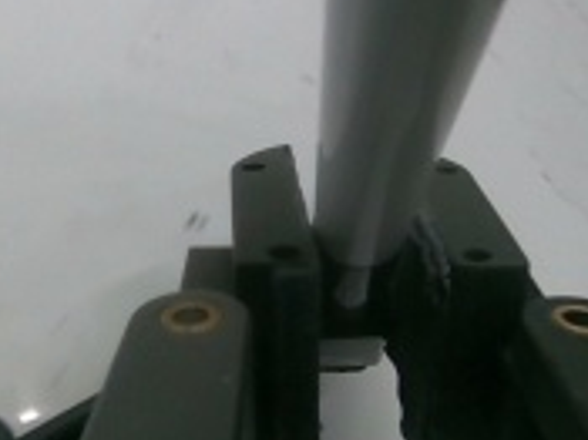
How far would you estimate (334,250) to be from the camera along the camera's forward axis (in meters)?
0.093

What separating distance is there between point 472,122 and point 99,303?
3.80 inches

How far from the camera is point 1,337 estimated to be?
0.334 feet

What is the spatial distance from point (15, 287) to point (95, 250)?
14 millimetres

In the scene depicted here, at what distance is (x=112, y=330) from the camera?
0.109m

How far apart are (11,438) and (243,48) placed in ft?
0.329

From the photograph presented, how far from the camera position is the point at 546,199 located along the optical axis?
16.7cm

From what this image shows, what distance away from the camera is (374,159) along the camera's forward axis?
0.075 metres

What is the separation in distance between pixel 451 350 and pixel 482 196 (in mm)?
24

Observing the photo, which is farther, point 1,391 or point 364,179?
point 1,391

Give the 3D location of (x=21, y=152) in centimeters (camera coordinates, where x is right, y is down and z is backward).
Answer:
(-4.3, -1.0, -11.6)

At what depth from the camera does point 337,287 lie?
0.097 metres

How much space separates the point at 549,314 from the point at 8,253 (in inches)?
2.99

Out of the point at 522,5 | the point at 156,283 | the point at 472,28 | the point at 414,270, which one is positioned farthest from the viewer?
the point at 522,5

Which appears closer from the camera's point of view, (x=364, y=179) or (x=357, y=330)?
(x=364, y=179)

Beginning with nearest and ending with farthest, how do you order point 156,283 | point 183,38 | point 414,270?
point 414,270 → point 156,283 → point 183,38

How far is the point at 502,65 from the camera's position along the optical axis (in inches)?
7.16

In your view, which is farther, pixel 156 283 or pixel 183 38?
pixel 183 38

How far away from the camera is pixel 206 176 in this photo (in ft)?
0.424

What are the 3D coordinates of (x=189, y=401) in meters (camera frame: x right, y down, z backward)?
(-0.009, 0.016, -0.064)

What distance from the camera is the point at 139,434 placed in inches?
2.38

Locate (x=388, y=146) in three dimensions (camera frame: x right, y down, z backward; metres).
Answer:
(0.009, -0.007, -0.073)

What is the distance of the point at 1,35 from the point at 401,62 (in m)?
0.085
